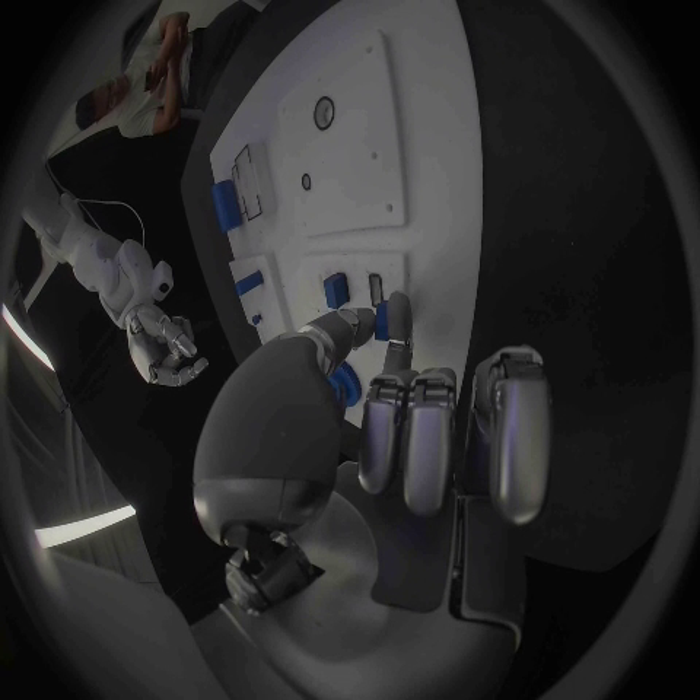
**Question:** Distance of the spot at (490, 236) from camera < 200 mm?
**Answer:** Yes

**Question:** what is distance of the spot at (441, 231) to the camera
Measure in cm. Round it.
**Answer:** I'd say 11 cm.

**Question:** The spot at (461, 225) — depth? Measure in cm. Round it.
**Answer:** 10 cm or so.

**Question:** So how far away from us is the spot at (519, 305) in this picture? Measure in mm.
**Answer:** Around 106 mm.

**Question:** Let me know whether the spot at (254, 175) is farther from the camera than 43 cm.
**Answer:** No

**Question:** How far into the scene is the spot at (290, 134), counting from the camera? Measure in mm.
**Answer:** The spot at (290, 134) sits about 135 mm away.

